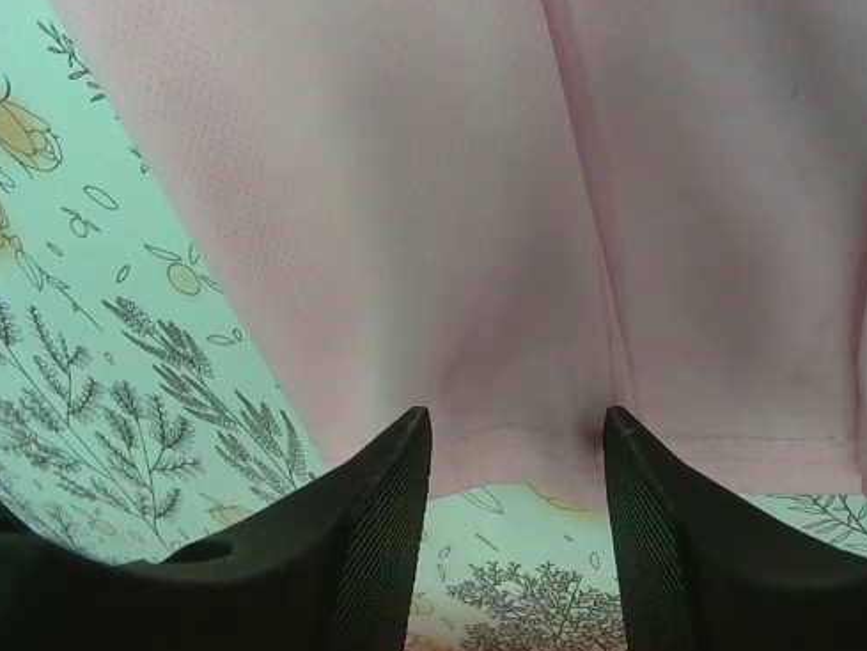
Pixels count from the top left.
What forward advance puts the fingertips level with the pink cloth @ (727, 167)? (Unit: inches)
Approximately 0.7 in.
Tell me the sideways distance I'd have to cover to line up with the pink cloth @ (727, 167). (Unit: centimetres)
3.7 cm right.
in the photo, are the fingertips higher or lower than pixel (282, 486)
Higher.
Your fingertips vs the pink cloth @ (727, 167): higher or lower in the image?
Lower.
